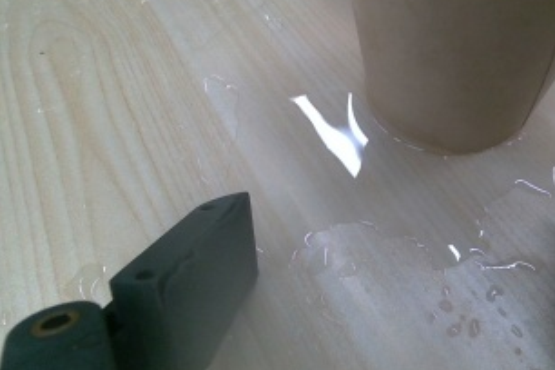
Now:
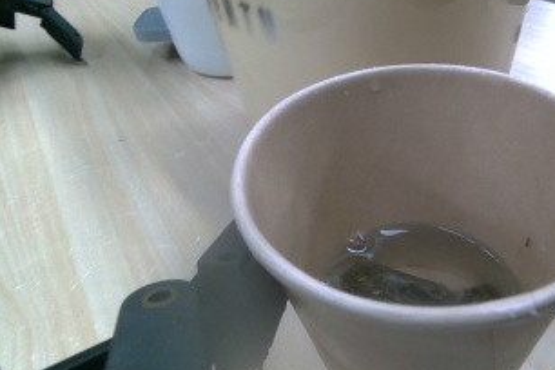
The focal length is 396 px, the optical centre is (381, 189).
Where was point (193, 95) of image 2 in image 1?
out of view
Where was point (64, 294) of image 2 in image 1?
[133, 11]
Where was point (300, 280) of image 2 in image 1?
moved
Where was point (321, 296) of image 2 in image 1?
moved
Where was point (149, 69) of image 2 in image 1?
out of view
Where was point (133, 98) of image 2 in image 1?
out of view
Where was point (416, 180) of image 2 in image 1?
out of view
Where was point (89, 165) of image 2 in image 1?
out of view
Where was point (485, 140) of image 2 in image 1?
out of view
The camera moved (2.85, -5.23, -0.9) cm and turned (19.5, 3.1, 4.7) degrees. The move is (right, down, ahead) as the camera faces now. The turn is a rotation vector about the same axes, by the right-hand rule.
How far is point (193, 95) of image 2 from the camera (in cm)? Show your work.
Same point in image 1: out of view, so can't triangulate
Estimated depth ≈ 30.1 cm
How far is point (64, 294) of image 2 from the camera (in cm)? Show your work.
Same point in image 1: (133, 11)
Lens distortion: small
Without the rotation = (133, 11) rotated by (-19.5, -3.1, -4.7) degrees = (116, 173)
Disparity in y = 173 - 294 = -121 px
Pixels from centre = 173 - 189 = -16 px
Depth = (focal length * move down - pixels from centre * move ahead) / disparity = (396 * (-5.23) - (-16) * (-0.9)) / (-121) = (-2071.08 - 14.4) / (-121) = -2085.48 / (-121) = 17.2 cm
